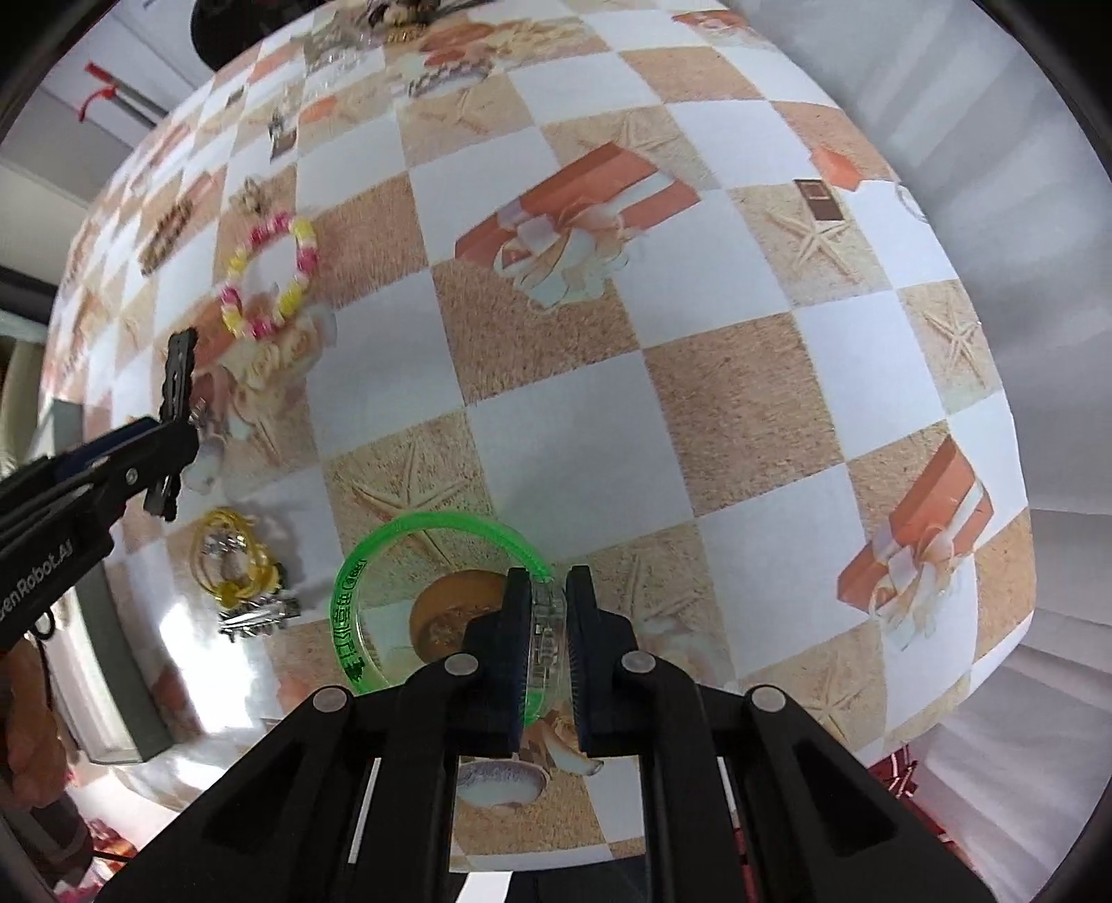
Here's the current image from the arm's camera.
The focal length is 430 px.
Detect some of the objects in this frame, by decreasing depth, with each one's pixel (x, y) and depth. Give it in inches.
small brown square: [234, 227], 6.9 in
small brown square: [432, 127], 6.4 in
small brown square: [374, 239], 6.4 in
pink yellow beaded bracelet: [288, 303], 6.3 in
small brown square: [435, 465], 6.1 in
small brown square: [500, 340], 6.0 in
small brown square: [651, 133], 5.9 in
small brown square: [661, 581], 5.7 in
small brown square: [747, 415], 5.6 in
small brown square: [814, 261], 5.5 in
small brown square: [563, 817], 5.4 in
small brown square: [881, 478], 5.2 in
small brown square: [839, 681], 5.0 in

